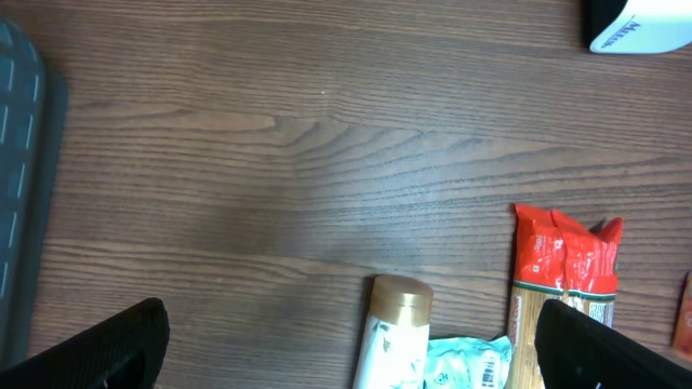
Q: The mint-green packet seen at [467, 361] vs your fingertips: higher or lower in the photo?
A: lower
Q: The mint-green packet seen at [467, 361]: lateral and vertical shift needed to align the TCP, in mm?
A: 98 millimetres right / 172 millimetres down
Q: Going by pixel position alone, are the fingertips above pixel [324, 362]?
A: yes
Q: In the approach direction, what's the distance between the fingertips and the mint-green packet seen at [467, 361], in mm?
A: 123 millimetres
